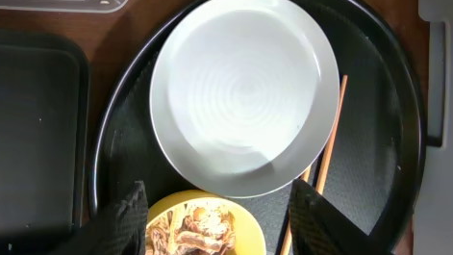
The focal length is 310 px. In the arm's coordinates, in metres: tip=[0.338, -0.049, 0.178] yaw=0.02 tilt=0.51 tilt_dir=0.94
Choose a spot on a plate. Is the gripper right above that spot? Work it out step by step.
Plate: at (244, 89)
Going straight down, the gripper lands at: (153, 116)
Gap right in the picture ≈ 0.088 m
Gap up in the picture ≈ 0.020 m
Picture right, in the arm's axes = (cos(yaw), sin(yaw)) = (cos(0.02), sin(0.02)) = (1.000, 0.020)
Picture up, in the arm's axes = (-sin(yaw), cos(yaw)) = (-0.020, 1.000)
Move = gap right × picture right + gap up × picture up = 0.088 × (1.000, 0.020) + 0.020 × (-0.020, 1.000) = (0.088, 0.022) m
Target = tip + move = (0.338, -0.049) + (0.088, 0.022) = (0.426, -0.027) m
Length of the move = √(0.088² + 0.022²) = 0.091 m
Lined up (within 0.02 m)? 0.091 ≥ 0.02, so no
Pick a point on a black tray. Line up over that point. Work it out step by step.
Black tray: at (379, 151)
Going straight down, the gripper lands at: (153, 116)
Gap right in the picture ≈ 0.263 m
Gap up in the picture ≈ -0.056 m
Picture right, in the arm's axes = (cos(yaw), sin(yaw)) = (cos(0.02), sin(0.02)) = (1.000, 0.020)
Picture up, in the arm's axes = (-sin(yaw), cos(yaw)) = (-0.020, 1.000)
Move = gap right × picture right + gap up × picture up = 0.263 × (1.000, 0.020) + (-0.056) × (-0.020, 1.000) = (0.264, -0.051) m
Target = tip + move = (0.338, -0.049) + (0.264, -0.051) = (0.602, -0.100) m
Length of the move = √(0.264² + (-0.051)²) = 0.269 m
Already lined up (within 0.02 m)? 0.269 ≥ 0.02, so no
